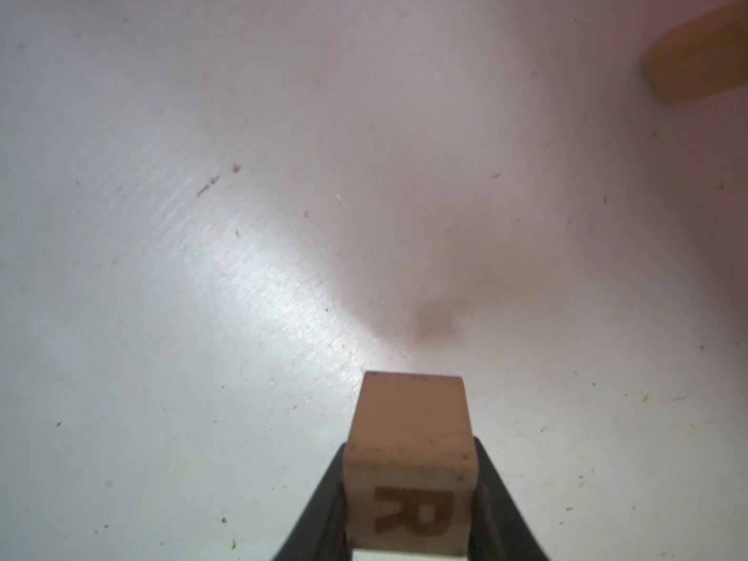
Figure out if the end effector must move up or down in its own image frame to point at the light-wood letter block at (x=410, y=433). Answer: up
